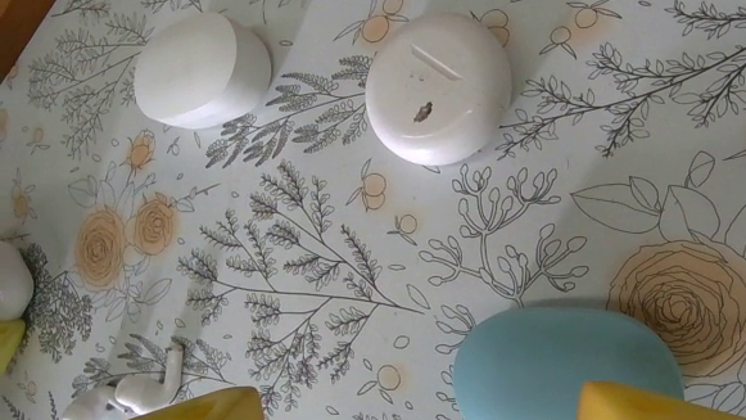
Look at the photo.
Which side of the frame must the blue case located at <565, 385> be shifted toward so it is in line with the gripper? Left
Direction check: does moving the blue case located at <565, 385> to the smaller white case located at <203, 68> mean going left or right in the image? Left
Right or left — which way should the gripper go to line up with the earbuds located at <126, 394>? Left
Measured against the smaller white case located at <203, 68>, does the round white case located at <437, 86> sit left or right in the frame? Right
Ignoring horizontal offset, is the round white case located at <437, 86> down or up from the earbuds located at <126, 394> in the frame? Up
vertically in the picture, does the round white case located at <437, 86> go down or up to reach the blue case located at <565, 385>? Down
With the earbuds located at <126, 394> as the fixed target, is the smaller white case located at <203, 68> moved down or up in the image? Down
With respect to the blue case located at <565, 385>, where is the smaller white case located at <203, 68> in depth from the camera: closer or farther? Farther
